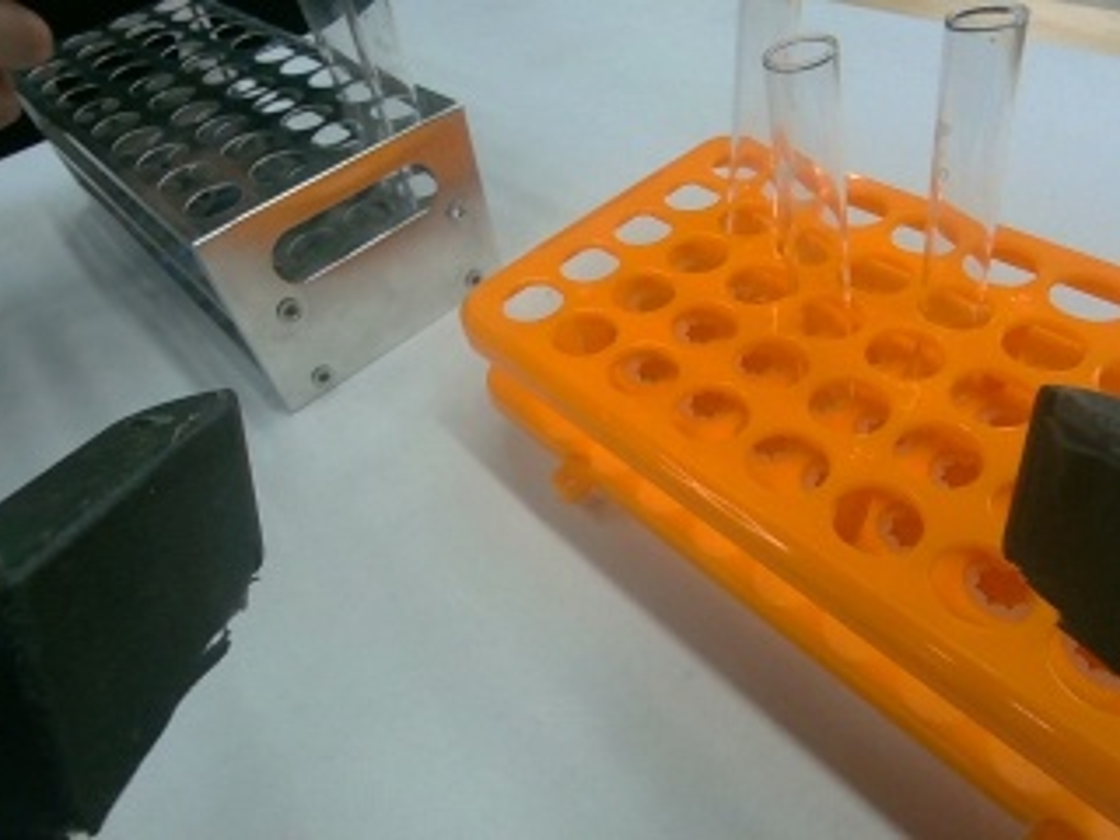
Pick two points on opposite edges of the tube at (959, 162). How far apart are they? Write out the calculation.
Real size ≈ 1.4 cm
Opposite edges: (936, 160), (1002, 168)
Size in pixels = √((1002 - 936)² + (168 - 160)²) = 66 px
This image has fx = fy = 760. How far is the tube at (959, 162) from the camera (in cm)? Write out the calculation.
Depth = focal length × real size / size in pixels = 760 × 1.4 / 66 = 16.1 cm
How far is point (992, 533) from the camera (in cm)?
14.8
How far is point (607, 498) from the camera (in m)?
0.228
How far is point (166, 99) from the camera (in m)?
0.296
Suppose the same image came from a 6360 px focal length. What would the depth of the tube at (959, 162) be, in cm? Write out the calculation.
Depth = focal length × real size / size in pixels = 6360 × 1.4 / 66 = 134.9 cm
